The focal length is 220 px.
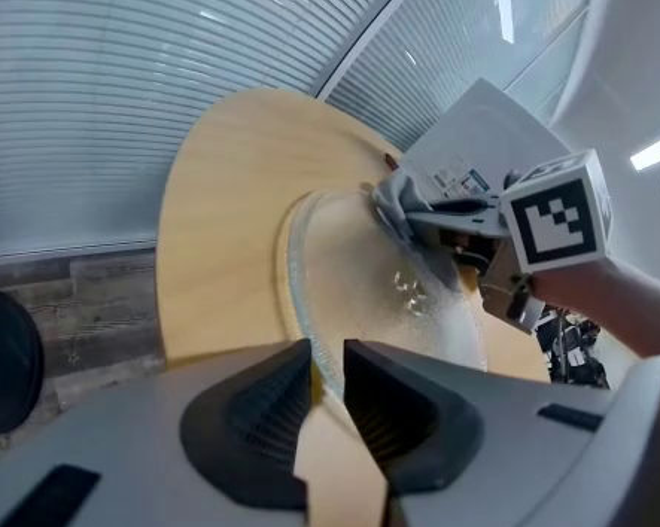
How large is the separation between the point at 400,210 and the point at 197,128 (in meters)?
0.220

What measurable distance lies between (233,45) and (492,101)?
52.7 cm

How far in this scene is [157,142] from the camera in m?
0.427

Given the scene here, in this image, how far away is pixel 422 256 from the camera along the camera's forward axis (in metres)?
0.245

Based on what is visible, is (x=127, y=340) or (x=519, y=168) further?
(x=127, y=340)

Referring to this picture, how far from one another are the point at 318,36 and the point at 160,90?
15.47 inches

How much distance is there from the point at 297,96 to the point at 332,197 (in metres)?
0.328

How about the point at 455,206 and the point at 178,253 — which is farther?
the point at 455,206

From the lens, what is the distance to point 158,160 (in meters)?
0.473

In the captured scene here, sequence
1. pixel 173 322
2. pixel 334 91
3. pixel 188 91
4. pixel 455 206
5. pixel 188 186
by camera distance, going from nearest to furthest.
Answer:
pixel 173 322 < pixel 188 186 < pixel 455 206 < pixel 188 91 < pixel 334 91

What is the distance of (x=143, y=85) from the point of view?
293 mm

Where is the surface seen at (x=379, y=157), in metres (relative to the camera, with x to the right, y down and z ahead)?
(0.113, -0.238, 0.463)

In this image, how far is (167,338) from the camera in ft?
0.257

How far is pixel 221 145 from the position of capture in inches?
6.22

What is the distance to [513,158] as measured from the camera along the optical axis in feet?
0.901

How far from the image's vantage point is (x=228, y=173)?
0.148m

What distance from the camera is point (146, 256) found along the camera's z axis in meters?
0.735

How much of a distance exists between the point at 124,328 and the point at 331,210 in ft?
2.724

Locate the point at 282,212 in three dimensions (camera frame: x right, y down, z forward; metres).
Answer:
(-0.036, -0.039, 0.164)

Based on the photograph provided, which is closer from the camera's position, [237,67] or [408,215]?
[408,215]

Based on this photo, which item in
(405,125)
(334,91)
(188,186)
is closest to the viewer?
(188,186)

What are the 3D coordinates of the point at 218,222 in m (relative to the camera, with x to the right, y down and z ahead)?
(-0.066, -0.023, 0.122)

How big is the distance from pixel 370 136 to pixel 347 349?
594mm
